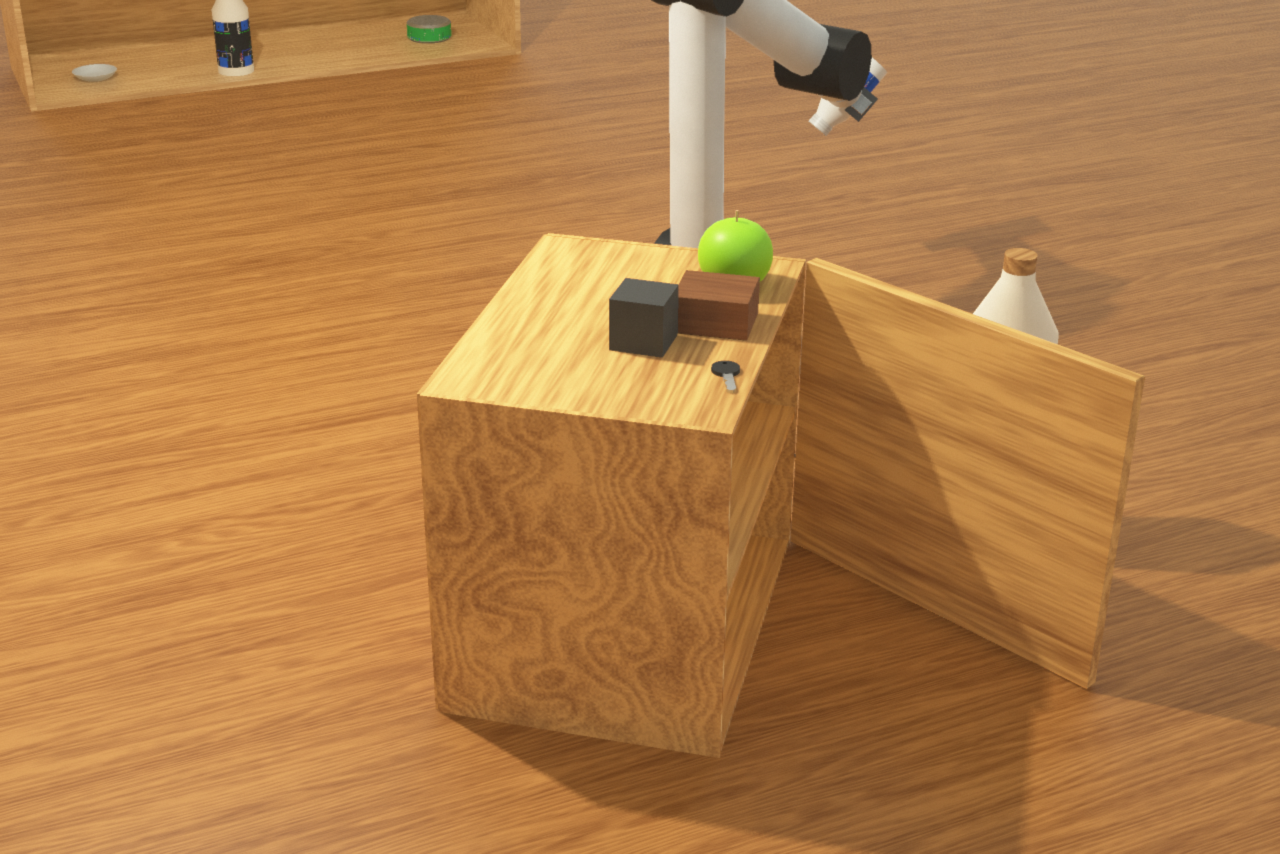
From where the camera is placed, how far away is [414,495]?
5.978ft

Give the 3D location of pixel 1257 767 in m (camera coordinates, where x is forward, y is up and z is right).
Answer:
(1.440, -0.285, 0.516)

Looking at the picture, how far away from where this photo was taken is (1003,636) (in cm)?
157.9

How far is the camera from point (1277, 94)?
10.135 ft

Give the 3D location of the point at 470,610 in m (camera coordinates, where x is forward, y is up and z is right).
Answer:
(1.437, -0.153, -0.141)

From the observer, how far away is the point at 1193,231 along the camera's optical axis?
250.3cm

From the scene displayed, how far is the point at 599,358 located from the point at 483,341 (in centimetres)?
10.2

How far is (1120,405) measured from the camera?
1403 millimetres

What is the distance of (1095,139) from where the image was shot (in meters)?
2.862

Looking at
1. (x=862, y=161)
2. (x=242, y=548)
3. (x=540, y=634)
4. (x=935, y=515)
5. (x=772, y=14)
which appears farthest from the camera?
(x=862, y=161)

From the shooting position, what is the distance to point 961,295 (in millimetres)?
2294

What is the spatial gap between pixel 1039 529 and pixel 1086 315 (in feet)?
2.639

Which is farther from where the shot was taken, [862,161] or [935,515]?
[862,161]

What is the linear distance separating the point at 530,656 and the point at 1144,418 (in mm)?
890

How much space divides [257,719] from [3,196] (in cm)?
140.3

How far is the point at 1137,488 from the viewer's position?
1.847m

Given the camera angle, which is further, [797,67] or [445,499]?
[797,67]
